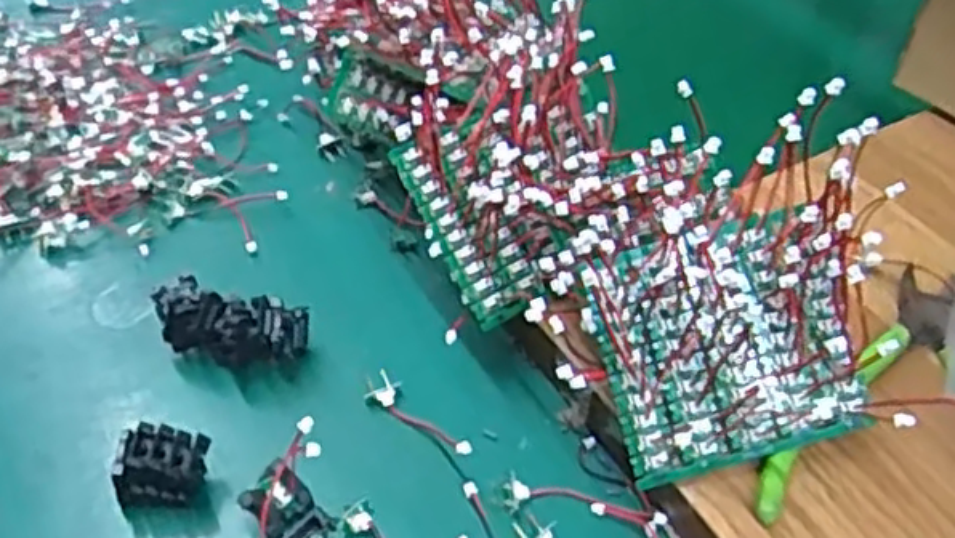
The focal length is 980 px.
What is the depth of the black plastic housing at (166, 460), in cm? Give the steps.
Edges: (112, 467), (207, 466)
Physical size ≈ 3.5 cm
Size in pixels = √((207 - 112)² + (467 - 466)²) = 95 px
Depth = focal length · physical size / size in pixels = 980 · 3.5 / 95 = 36.1 cm
